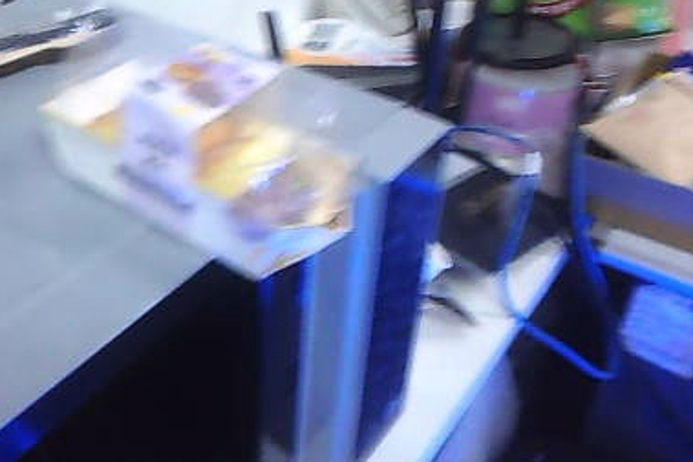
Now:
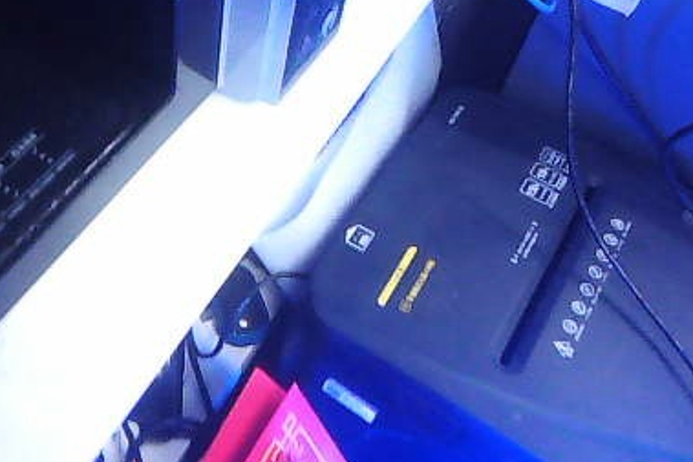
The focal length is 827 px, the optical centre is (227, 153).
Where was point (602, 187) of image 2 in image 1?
out of view
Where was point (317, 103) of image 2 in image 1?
out of view
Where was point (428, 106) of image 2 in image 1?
[509, 451]
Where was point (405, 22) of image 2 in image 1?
[467, 395]
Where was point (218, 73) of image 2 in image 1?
[298, 447]
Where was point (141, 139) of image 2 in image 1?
out of view
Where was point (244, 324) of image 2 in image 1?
out of view
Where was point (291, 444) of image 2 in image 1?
out of view
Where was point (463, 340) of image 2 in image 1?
out of view
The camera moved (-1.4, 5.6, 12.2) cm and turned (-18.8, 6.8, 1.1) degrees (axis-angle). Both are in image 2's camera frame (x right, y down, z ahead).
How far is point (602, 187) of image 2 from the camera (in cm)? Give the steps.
Match in image 1: out of view, so can't triangulate
Depth by eye ≈ 79.1 cm
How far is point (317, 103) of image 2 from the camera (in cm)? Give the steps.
Match in image 1: out of view, so can't triangulate
Depth by eye ≈ 51.6 cm
